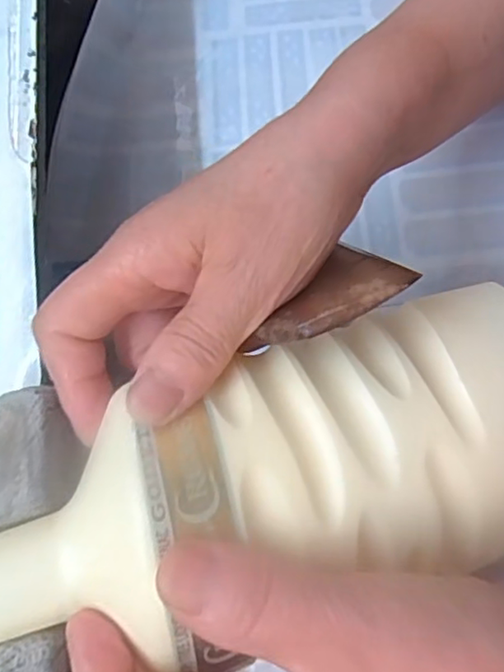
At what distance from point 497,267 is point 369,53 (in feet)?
0.608

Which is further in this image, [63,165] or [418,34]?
[63,165]

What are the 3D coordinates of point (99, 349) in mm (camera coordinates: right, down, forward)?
(-50, 1, 220)

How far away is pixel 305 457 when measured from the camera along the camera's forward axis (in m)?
0.203

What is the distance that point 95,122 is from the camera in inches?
14.91

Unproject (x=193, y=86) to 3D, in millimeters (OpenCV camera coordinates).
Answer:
(-39, -174, 384)

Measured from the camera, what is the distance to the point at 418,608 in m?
0.178

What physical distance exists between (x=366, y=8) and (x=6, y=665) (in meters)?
0.392

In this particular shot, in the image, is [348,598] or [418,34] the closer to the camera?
[348,598]

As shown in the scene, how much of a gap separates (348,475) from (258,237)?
0.275 ft

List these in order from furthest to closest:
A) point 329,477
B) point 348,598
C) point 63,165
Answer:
point 63,165 → point 329,477 → point 348,598

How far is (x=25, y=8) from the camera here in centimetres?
26.7

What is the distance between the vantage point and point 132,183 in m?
0.386

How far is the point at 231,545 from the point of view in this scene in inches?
7.45

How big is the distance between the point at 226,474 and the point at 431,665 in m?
0.076

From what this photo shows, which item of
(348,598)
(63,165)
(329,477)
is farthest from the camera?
(63,165)

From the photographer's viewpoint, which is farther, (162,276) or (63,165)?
(63,165)

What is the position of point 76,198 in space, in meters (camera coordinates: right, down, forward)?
(-0.109, -0.093, 0.384)

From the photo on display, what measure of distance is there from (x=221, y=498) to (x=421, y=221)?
8.83 inches

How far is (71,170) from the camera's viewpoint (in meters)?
0.381

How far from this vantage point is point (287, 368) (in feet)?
0.705

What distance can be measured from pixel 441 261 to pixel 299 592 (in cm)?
22.6

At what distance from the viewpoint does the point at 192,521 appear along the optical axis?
7.55 inches
